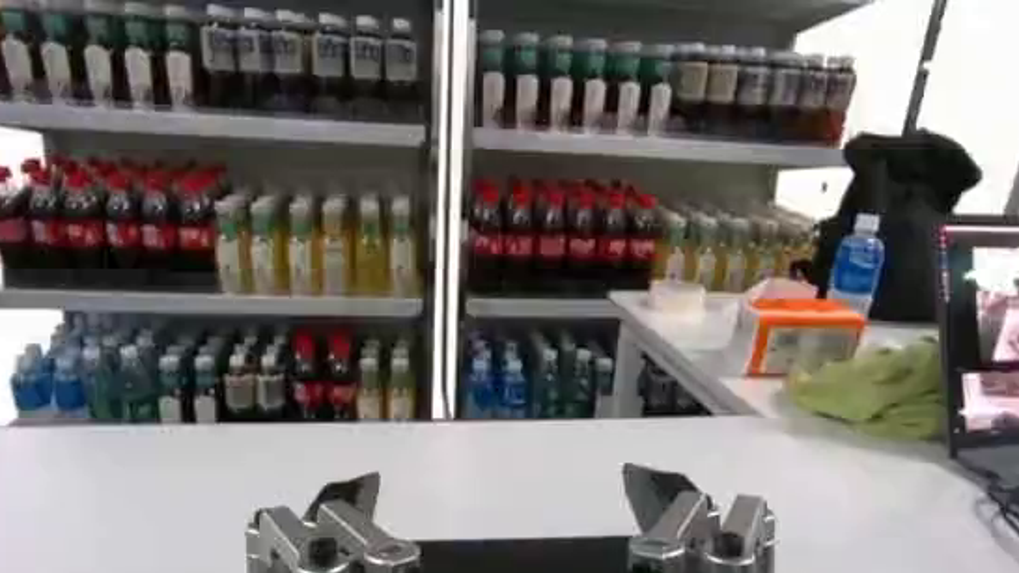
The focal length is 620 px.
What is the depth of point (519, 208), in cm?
135.3
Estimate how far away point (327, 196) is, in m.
1.40
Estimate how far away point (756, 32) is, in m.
1.60
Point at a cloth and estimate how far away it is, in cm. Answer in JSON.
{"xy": [879, 389], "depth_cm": 67.4}
